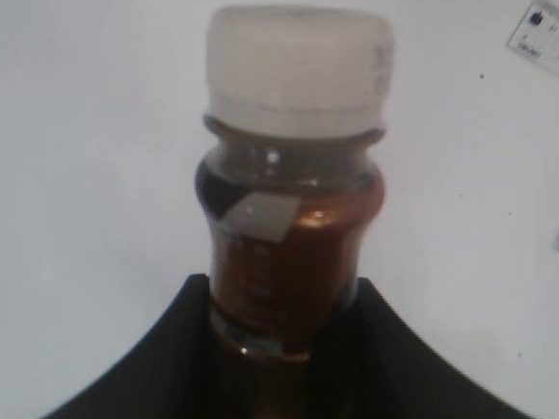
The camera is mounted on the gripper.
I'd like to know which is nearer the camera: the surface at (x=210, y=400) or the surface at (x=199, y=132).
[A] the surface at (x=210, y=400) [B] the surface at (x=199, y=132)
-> A
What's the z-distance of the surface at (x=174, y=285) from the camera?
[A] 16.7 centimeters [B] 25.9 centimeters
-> B
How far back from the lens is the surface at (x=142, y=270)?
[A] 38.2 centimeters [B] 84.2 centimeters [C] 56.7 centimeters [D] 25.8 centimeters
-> D
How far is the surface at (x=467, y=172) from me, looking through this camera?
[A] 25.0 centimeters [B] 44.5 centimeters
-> A
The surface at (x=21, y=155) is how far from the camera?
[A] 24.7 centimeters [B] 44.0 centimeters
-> A
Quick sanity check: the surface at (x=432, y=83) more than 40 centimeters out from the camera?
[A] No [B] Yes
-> A
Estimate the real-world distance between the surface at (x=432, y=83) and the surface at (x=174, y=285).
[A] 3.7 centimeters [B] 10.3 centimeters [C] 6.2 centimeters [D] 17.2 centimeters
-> D
